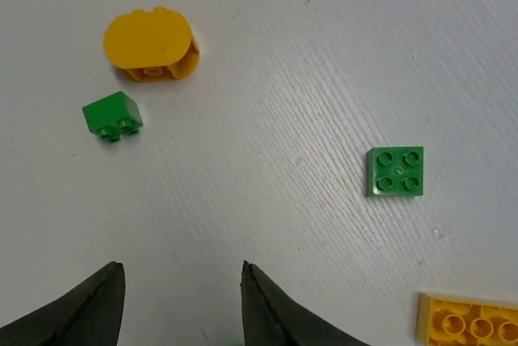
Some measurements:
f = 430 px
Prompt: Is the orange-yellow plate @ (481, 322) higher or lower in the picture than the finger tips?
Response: Lower.

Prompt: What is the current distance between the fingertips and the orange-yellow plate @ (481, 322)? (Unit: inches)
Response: 8.9 in.

